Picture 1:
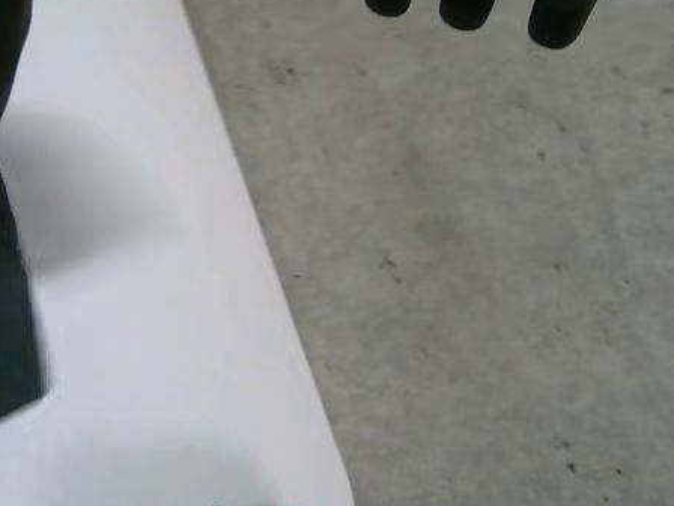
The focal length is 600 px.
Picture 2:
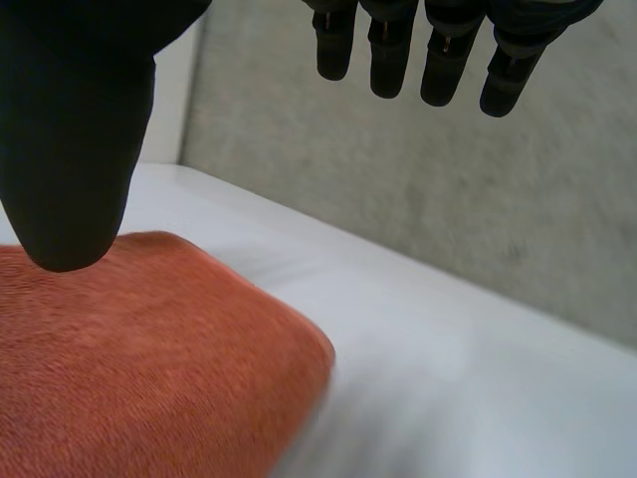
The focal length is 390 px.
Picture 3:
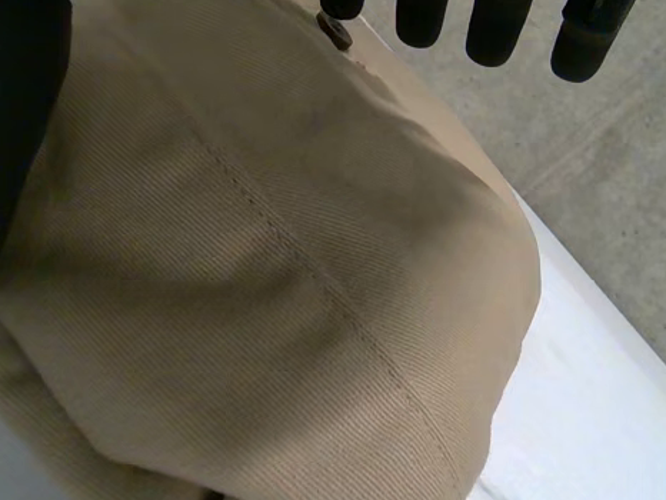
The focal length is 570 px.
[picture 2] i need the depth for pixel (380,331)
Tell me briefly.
The distance between the lens and pixel (380,331) is 397 mm.
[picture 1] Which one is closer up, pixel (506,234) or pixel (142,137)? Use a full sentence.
Of pixel (506,234) and pixel (142,137), the shallower in depth is pixel (142,137).
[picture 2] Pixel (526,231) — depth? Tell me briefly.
Measured from the camera, pixel (526,231) is 602 mm away.
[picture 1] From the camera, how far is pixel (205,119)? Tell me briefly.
In camera coordinates, pixel (205,119) has a depth of 513 mm.
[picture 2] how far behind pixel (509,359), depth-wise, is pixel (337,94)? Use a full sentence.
Along the optical axis, pixel (337,94) lies beyond pixel (509,359) by 330 mm.
